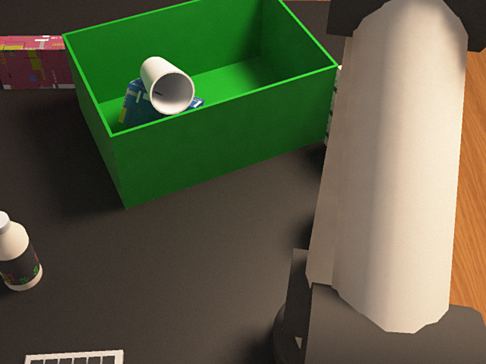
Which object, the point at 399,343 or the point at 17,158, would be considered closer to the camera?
the point at 399,343

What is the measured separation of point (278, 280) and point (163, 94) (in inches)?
14.21

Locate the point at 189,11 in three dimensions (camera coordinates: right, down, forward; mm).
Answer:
(-96, -304, 1101)

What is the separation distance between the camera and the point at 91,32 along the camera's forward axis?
1042 mm

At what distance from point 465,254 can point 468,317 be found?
5.677 feet

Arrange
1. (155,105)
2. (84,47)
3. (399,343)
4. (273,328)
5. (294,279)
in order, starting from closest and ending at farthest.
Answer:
(399,343) < (294,279) < (273,328) < (155,105) < (84,47)

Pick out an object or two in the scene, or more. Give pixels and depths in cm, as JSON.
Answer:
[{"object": "box", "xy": [34, 63], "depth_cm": 113.9}]

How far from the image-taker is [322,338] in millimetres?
398

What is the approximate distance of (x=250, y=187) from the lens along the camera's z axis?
3.418 feet

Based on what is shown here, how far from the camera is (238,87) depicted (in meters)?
1.20

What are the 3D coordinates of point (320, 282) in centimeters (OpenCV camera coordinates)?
(8.7, 11.3, 69.0)

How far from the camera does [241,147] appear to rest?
1027 millimetres

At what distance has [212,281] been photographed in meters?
0.93

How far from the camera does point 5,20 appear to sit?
132.4cm

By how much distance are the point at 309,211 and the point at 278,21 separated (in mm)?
363

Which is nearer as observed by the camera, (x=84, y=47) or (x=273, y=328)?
(x=273, y=328)

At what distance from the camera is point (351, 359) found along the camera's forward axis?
1.291ft
